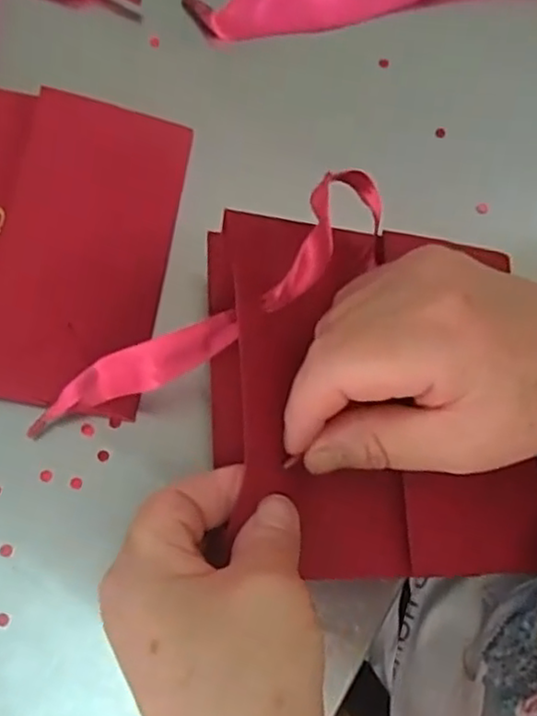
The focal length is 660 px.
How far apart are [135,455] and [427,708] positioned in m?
0.159

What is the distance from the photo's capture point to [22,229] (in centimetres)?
28.7

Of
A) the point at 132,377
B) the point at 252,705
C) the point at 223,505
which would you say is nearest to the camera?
the point at 252,705

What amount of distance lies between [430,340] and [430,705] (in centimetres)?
16.0

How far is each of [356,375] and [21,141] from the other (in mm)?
192

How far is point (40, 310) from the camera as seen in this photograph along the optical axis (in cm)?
27.7

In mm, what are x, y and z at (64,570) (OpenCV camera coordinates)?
(-83, 86, 255)

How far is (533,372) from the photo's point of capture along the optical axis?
0.697ft

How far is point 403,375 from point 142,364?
0.101 m

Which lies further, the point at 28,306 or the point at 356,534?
the point at 28,306

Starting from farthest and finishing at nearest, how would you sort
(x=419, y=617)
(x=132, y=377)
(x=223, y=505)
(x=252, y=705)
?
1. (x=419, y=617)
2. (x=132, y=377)
3. (x=223, y=505)
4. (x=252, y=705)

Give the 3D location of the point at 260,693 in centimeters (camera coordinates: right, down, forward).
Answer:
(-0.2, 9.0, 16.9)

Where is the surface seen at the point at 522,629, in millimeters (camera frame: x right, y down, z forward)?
(94, 102, 247)

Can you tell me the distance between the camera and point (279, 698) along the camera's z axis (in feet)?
0.554

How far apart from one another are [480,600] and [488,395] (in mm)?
117

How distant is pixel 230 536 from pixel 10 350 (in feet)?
0.406

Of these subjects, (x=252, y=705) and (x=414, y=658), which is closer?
(x=252, y=705)

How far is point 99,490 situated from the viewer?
0.875 feet

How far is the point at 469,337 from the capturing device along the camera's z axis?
0.675ft

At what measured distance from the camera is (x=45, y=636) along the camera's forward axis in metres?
0.246

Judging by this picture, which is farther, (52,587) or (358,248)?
(358,248)

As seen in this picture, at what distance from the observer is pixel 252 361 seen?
251mm

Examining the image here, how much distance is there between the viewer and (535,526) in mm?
274
